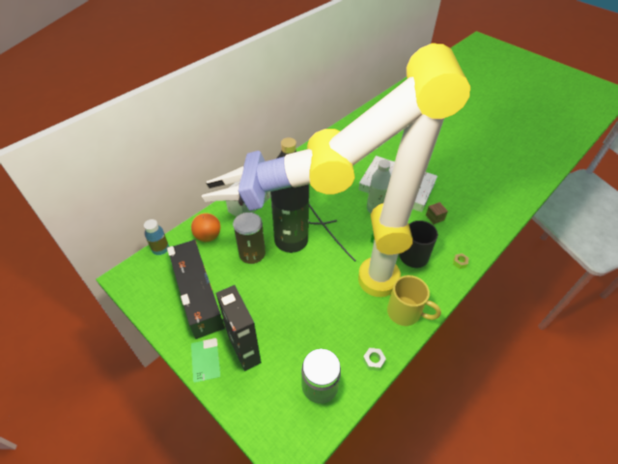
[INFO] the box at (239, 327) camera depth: 74.9 cm
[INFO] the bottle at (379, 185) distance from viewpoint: 107.9 cm
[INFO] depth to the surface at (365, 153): 67.9 cm
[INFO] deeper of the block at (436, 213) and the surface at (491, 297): the surface at (491, 297)
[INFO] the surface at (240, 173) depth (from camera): 76.7 cm
